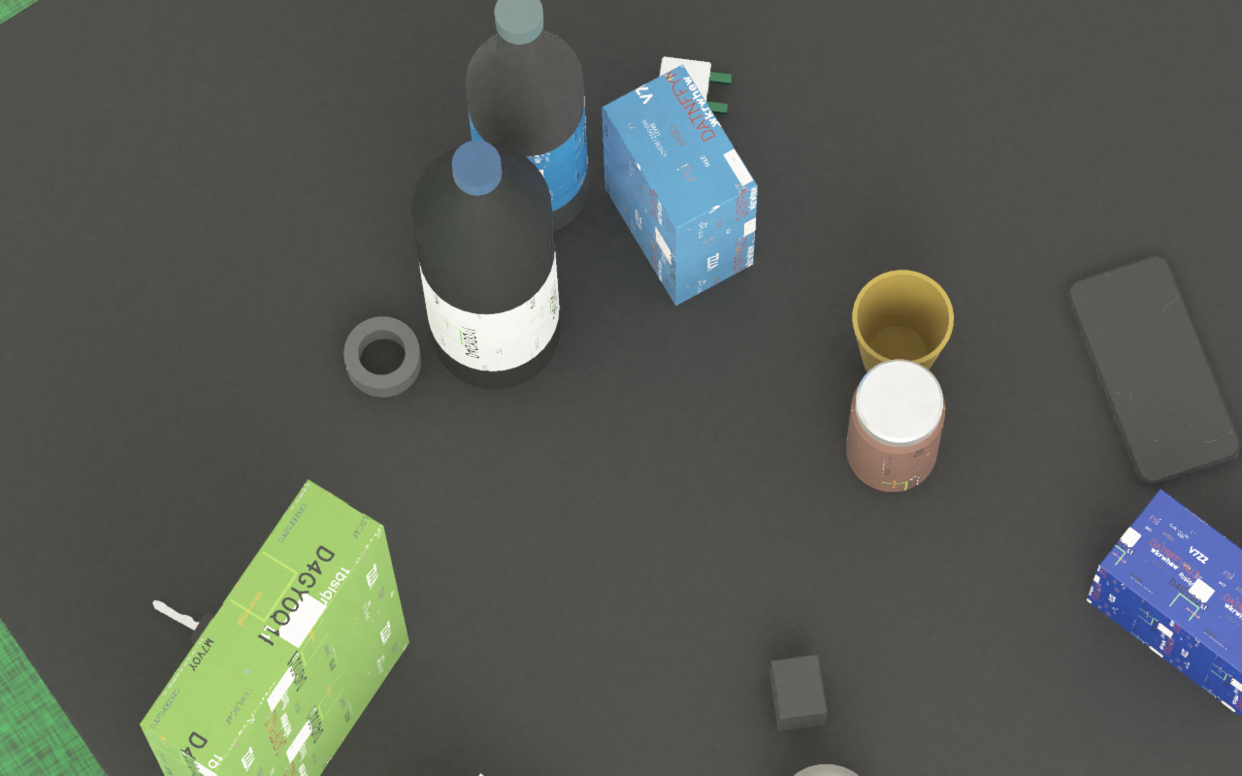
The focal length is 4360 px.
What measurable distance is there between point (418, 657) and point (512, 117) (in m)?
0.370

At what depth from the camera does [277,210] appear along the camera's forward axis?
9.775 ft

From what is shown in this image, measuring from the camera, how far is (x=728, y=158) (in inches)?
111.21

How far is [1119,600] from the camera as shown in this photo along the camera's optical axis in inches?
111.73

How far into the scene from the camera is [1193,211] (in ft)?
9.751

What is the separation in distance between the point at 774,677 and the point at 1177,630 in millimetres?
262

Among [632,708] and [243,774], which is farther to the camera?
[632,708]

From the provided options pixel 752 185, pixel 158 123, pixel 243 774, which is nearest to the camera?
pixel 243 774

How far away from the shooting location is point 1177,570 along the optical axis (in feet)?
9.197

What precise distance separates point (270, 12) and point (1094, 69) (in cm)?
57.2

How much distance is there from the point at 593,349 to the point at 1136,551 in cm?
40.0

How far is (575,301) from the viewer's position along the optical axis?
2957 millimetres

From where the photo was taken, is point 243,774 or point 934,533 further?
point 934,533

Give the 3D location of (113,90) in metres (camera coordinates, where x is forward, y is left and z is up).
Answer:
(3.008, 0.351, 0.205)

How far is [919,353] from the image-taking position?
2938mm

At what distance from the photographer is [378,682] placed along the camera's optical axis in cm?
286.4

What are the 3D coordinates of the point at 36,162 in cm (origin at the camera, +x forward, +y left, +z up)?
(299.2, 40.1, 15.5)
